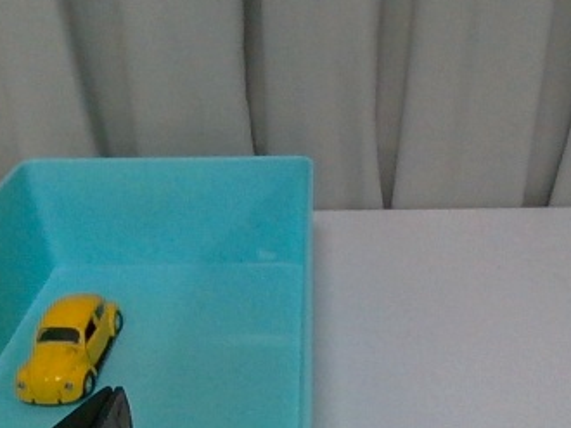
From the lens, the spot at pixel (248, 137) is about 63 cm away.
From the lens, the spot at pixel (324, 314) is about 56 cm away.
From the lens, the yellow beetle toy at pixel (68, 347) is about 45 cm away.
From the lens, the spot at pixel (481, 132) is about 63 cm away.
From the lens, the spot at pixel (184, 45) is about 59 cm away.
